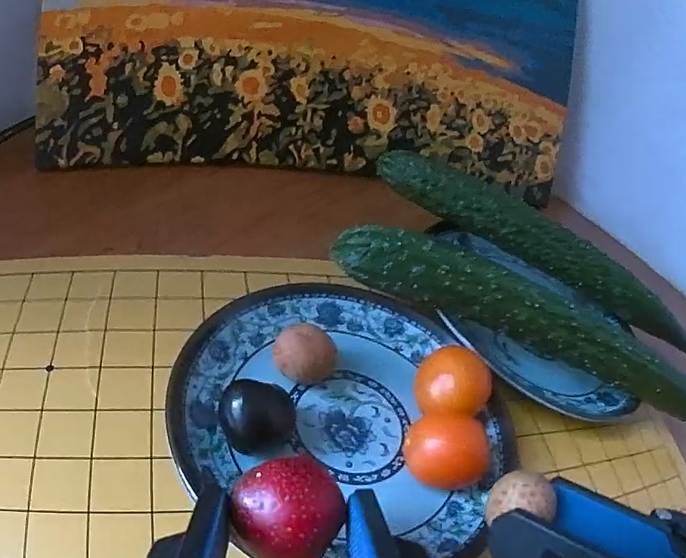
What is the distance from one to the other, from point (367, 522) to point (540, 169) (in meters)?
0.45

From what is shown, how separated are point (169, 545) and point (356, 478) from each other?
9.7 centimetres

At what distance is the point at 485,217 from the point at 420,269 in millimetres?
100

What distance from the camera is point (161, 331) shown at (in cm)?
20.0

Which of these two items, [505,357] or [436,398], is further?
[505,357]

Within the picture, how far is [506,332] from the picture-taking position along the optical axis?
0.22m

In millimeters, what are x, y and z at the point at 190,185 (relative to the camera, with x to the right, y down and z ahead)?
(-107, -71, 319)

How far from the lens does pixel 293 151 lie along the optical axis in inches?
14.31

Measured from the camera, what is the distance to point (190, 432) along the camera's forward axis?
154 mm

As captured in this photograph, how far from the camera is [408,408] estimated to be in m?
0.20

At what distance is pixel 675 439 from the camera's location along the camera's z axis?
0.25m

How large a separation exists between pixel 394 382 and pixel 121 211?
0.20 metres

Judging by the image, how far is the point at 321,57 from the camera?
344mm

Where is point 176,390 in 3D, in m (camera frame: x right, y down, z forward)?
(-0.062, 0.040, 0.160)

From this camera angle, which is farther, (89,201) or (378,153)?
(378,153)

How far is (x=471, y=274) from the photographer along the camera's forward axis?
0.21m

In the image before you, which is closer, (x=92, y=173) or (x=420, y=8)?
(x=92, y=173)
